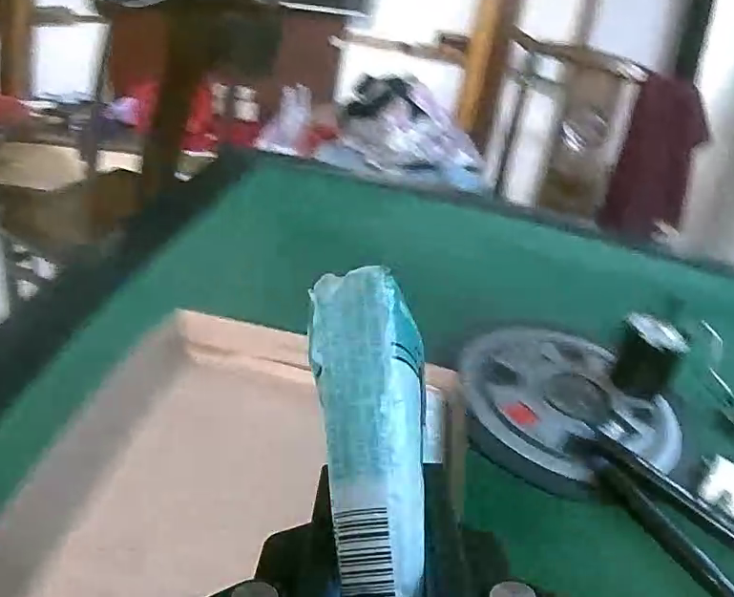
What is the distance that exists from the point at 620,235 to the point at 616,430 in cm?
47.4

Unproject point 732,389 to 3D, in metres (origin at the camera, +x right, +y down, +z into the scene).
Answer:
(0.355, 0.083, 0.486)

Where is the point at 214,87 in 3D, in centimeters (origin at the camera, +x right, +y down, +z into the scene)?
(-63.9, -89.1, 230.3)

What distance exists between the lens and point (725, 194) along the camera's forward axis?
189.8 centimetres

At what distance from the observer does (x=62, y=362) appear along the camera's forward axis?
0.37 meters

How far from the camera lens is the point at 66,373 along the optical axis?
36.3 centimetres

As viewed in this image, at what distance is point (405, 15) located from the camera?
210.2cm

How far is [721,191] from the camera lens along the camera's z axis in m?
1.88

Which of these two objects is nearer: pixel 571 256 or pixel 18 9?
pixel 571 256

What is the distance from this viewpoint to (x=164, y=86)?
3.116ft

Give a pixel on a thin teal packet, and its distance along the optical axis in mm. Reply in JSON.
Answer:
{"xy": [373, 455], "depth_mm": 89}

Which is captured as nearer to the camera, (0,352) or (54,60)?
(0,352)

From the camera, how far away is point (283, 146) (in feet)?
6.33

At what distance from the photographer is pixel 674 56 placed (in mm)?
1743

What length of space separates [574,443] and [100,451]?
309 mm

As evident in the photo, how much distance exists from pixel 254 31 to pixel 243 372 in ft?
7.01

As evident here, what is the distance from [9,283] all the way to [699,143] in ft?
5.47

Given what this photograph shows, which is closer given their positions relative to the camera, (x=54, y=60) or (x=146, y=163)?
(x=146, y=163)
